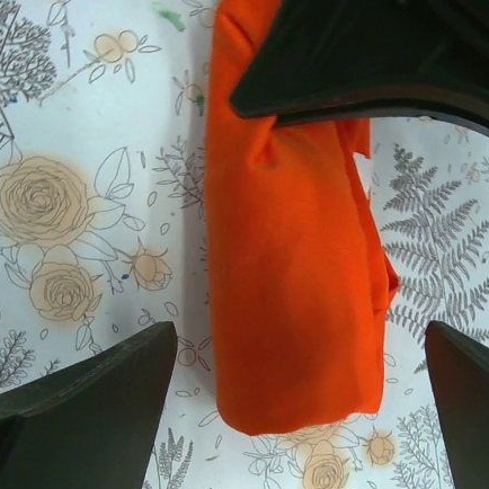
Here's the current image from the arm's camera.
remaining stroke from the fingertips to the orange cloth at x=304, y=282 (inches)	1.3
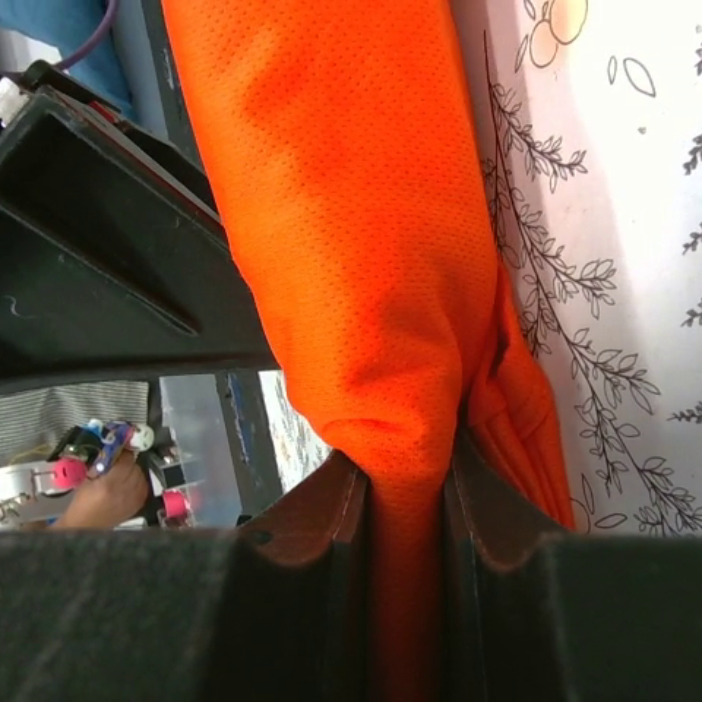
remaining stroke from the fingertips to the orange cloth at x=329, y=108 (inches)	0.7
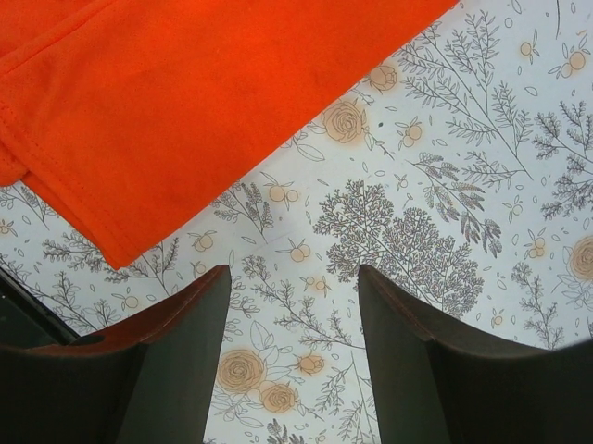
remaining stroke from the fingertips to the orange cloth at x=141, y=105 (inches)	4.6
